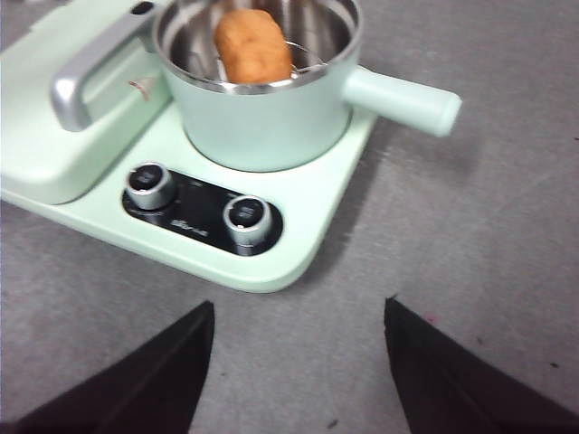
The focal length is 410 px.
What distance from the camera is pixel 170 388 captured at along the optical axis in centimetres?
9.1

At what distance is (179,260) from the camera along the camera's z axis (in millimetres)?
297

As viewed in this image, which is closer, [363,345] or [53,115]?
[363,345]

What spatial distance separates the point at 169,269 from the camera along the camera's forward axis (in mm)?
351

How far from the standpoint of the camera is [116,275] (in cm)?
34.9

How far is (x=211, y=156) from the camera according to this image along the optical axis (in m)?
0.345

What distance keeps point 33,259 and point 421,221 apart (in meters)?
0.346

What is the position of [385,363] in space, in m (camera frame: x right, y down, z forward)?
(0.066, 0.109, 0.302)

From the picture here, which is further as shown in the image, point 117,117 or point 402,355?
point 117,117

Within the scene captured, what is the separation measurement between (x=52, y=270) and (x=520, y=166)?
444 millimetres

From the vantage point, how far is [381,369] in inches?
11.80

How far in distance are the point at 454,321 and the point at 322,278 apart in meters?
0.108

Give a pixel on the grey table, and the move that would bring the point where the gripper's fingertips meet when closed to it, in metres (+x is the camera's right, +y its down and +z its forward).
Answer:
(470, 235), offset (0.153, -0.012, 0.238)

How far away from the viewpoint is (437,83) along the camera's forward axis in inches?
18.85

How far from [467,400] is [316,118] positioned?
0.850ft

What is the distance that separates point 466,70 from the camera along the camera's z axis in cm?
49.0

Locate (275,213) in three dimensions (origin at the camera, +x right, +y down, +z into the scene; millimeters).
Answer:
(-16, -1, 311)

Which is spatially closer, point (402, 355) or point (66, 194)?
point (402, 355)
